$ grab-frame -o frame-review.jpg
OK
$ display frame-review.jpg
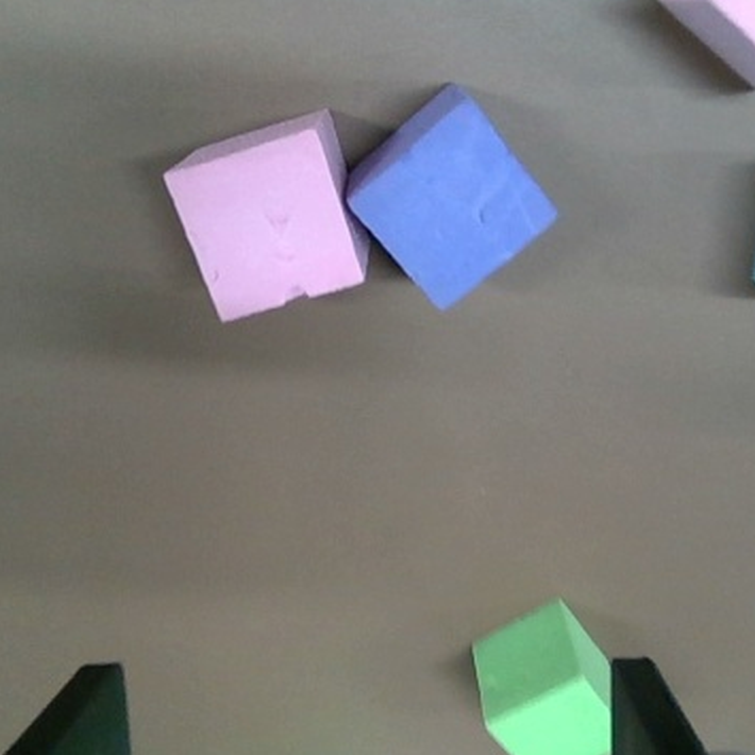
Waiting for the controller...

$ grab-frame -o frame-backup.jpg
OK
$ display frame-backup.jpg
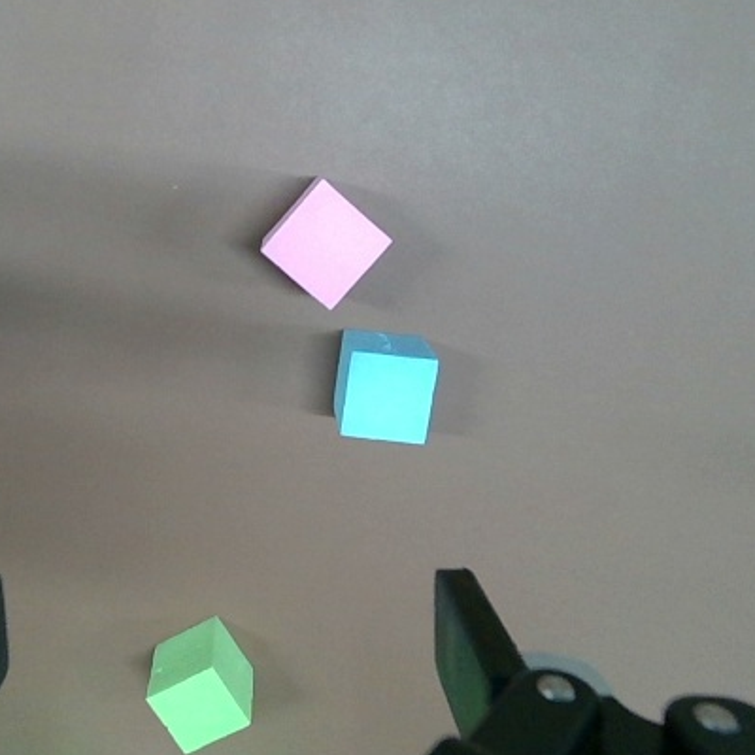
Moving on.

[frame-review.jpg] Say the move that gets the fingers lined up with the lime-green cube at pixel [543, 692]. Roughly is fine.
7cm to the right and 14cm down, then it's aligned.
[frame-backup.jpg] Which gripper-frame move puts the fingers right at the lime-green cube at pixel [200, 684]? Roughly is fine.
It needs 4cm to the left, 26cm down and 36cm forward.
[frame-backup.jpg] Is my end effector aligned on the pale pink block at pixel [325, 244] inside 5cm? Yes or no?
No
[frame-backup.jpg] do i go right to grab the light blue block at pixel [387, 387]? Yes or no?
Yes
